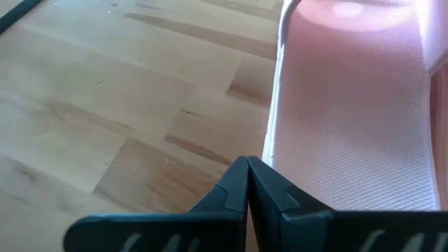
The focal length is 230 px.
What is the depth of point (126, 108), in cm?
15.5
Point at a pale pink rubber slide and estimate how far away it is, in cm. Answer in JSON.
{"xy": [362, 47], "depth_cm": 17.2}
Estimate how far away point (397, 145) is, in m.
0.138
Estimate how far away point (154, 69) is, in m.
0.172
